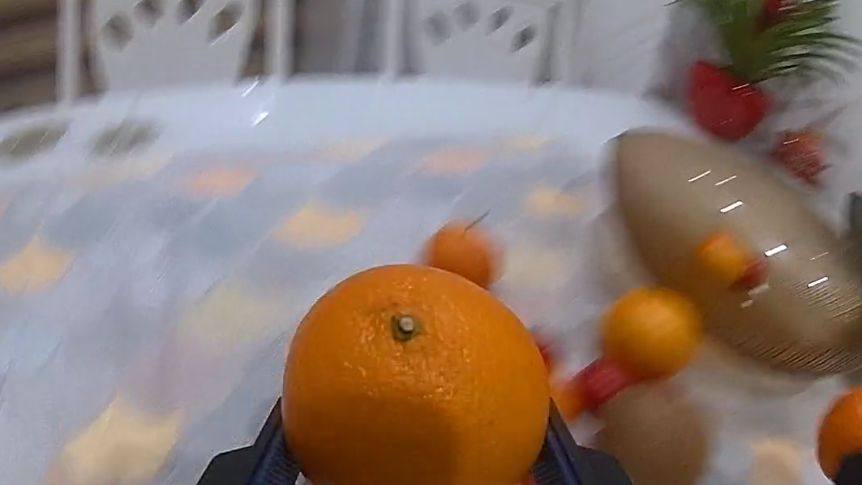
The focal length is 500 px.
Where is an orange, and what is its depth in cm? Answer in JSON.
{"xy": [414, 384], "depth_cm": 8.1}
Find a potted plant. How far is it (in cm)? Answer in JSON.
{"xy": [770, 32], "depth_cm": 54.5}
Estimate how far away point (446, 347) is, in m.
0.084
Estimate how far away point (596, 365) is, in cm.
24.7
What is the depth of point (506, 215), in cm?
36.6
